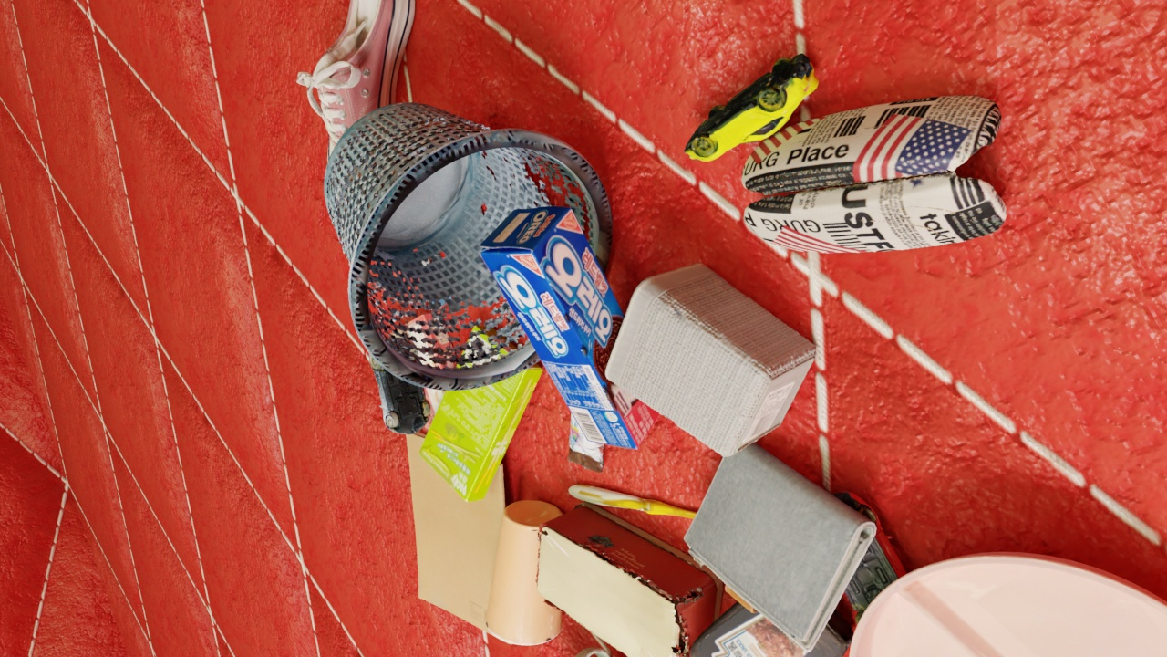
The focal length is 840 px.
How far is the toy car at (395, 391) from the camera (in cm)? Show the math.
Endpoints: (371, 354), (388, 428)
Real span: about 8.1 cm
Span in pixels = sqrt((388 - 371)^2 + (428 - 354)^2) = 76 px
Distance = focal length * real span / span in pixels = 840 * 8.1 / 76 = 89.5 cm
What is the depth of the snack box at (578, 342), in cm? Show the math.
Endpoints: (513, 211), (640, 444)
Real span: about 20.6 cm
Span in pixels = sqrt((640 - 513)^2 + (444 - 211)^2) = 265 px
Distance = focal length * real span / span in pixels = 840 * 20.6 / 265 = 65.3 cm
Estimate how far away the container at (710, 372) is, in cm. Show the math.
Endpoints: (629, 302), (790, 406)
Real span: about 13.9 cm
Span in pixels = sqrt((790 - 629)^2 + (406 - 302)^2) = 192 px
Distance = focal length * real span / span in pixels = 840 * 13.9 / 192 = 60.8 cm
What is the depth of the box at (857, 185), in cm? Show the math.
Endpoints: (744, 221), (997, 196)
Real span: about 16.0 cm
Span in pixels = sqrt((997 - 744)^2 + (221 - 196)^2) = 254 px
Distance = focal length * real span / span in pixels = 840 * 16.0 / 254 = 52.9 cm
